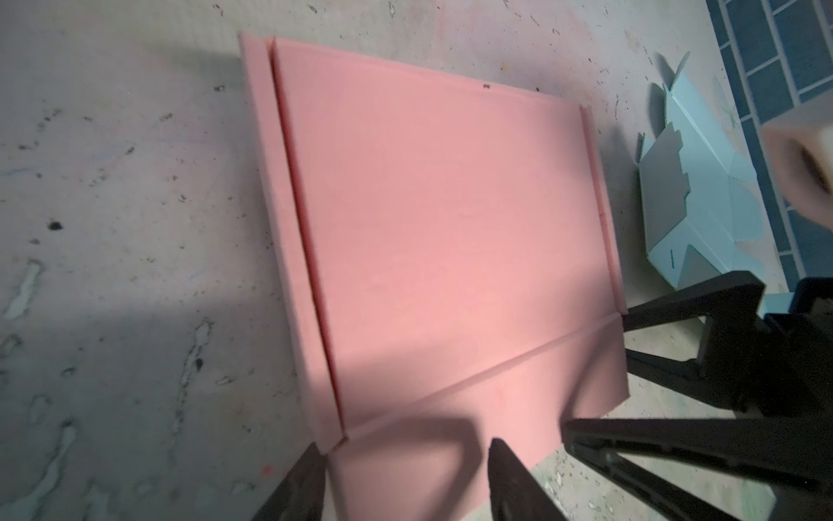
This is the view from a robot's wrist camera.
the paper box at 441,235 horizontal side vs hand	Right.
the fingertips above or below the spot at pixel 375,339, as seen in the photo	Below.
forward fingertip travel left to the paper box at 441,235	1.5 in.
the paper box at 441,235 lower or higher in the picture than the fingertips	Higher.
